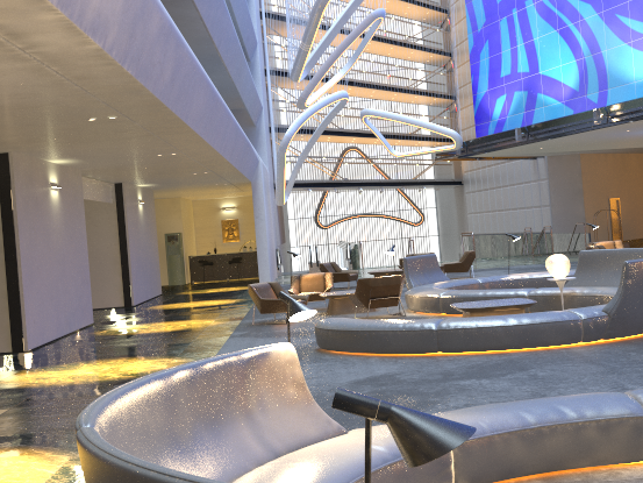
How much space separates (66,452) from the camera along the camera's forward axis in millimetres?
8512

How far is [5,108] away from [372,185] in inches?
1629

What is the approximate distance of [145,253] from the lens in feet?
102

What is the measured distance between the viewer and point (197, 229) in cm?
4513

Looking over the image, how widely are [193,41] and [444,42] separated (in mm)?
37697

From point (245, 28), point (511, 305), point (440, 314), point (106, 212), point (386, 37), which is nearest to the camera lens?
point (511, 305)

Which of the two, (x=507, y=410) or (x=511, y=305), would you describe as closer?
(x=507, y=410)

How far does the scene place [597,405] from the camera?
6647mm

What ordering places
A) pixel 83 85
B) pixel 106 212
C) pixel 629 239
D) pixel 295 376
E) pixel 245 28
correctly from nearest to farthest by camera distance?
pixel 295 376 < pixel 83 85 < pixel 106 212 < pixel 245 28 < pixel 629 239

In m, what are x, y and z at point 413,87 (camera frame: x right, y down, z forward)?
(5.12, -8.59, 57.83)

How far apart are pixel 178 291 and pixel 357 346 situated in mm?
22280

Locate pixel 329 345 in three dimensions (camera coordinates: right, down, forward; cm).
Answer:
(11, 139, 1384)

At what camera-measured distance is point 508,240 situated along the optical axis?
178 feet

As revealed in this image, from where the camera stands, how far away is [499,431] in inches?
250

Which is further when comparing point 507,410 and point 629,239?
point 629,239

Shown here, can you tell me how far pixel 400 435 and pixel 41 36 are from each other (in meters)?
6.99

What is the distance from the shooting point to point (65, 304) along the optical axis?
20.4 metres

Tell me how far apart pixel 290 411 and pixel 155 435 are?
132cm

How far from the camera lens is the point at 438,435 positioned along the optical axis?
89.6 inches

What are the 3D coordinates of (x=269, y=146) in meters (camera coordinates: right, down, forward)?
(-2.25, -4.08, 43.97)

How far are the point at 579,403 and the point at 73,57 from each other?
5591 mm

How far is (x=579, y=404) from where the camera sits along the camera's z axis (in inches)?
263
